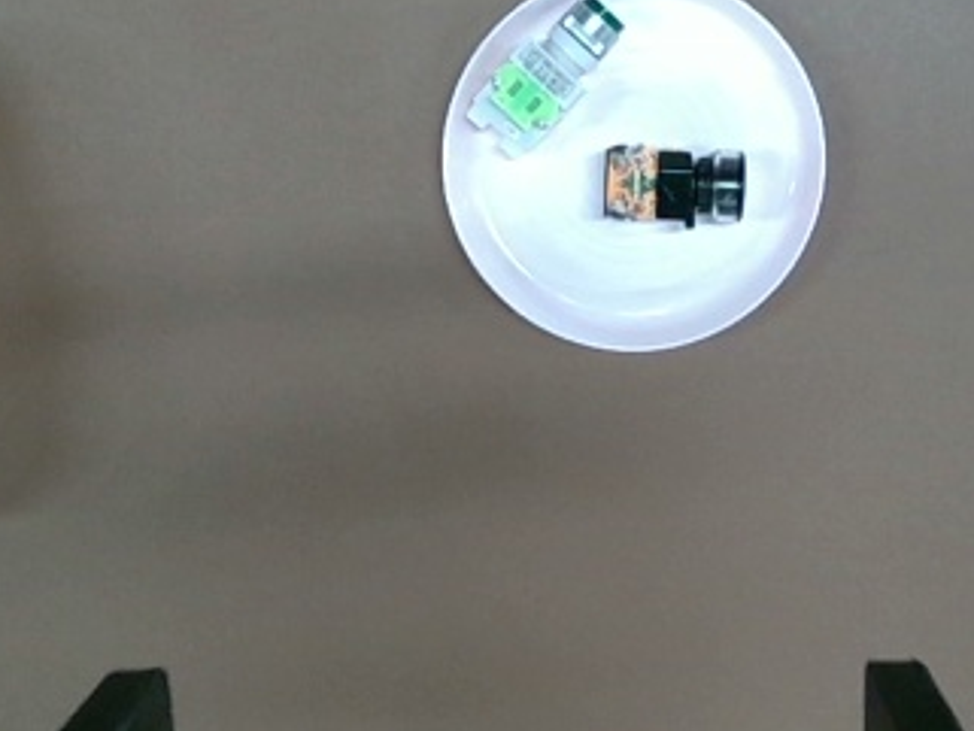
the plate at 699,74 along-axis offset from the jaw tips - 42.3 cm.
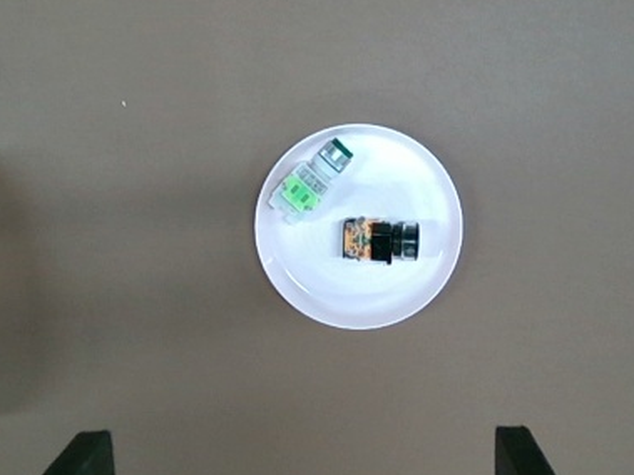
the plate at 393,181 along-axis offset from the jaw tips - 42.7 cm.
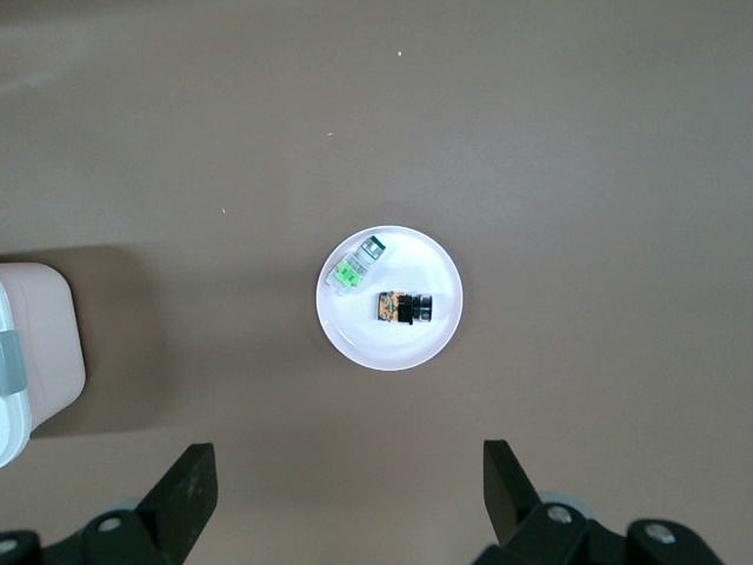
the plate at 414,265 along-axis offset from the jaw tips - 42.5 cm.
